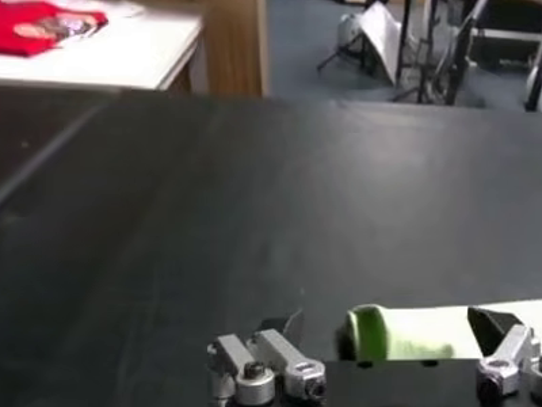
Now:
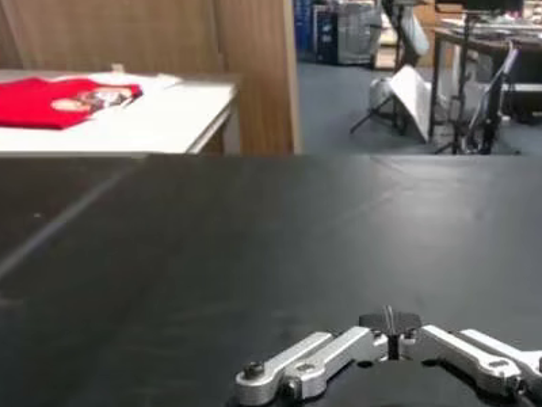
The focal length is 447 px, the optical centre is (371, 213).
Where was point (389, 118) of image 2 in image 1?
[357, 57]
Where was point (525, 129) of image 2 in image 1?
[490, 76]
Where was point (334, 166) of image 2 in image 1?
[302, 109]
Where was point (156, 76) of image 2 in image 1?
[119, 3]
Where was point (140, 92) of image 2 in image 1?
[105, 21]
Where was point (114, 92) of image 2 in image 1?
[78, 20]
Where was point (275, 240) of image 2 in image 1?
[251, 175]
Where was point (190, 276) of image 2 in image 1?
[177, 203]
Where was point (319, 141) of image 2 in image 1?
[284, 78]
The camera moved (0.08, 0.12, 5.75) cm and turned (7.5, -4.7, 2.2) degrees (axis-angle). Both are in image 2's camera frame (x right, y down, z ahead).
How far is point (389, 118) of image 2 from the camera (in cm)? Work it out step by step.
Same point in image 1: (357, 57)
Lens distortion: small
Without the rotation = (357, 57) rotated by (-7.5, 4.7, -2.2) degrees = (389, 120)
Shift in y = 120 - 118 = 2 px, too small to triangulate
Depth ≈ 369.9 cm
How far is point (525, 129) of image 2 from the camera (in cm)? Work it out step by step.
Same point in image 1: (490, 76)
Lens distortion: small
Without the rotation = (490, 76) rotated by (-7.5, 4.7, -2.2) degrees = (522, 130)
Shift in x = 522 - 525 = -3 px, too small to triangulate
Depth ≈ 356.9 cm
